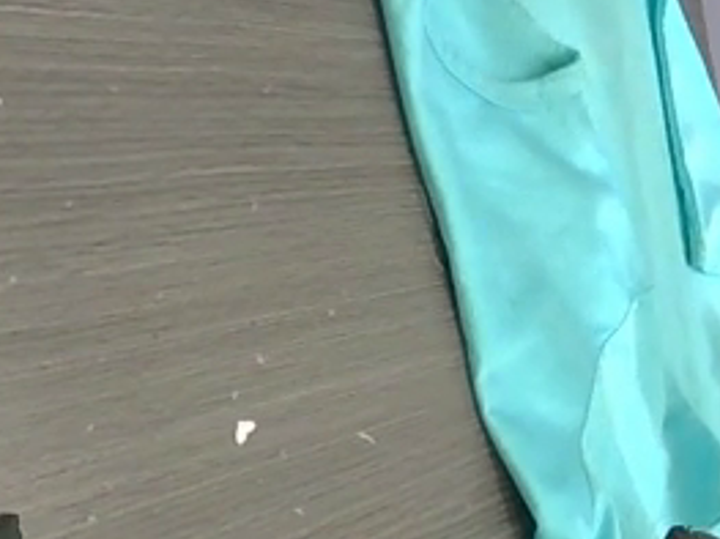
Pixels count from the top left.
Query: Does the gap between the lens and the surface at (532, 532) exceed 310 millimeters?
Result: yes
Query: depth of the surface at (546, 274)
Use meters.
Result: Its depth is about 0.526 meters.
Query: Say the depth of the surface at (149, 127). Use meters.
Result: 0.364 meters.
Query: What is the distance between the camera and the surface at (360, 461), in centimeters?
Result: It's 41.0 centimeters away.
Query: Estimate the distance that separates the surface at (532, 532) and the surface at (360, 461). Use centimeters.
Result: roughly 12.4 centimeters
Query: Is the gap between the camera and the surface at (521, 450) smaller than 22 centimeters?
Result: no
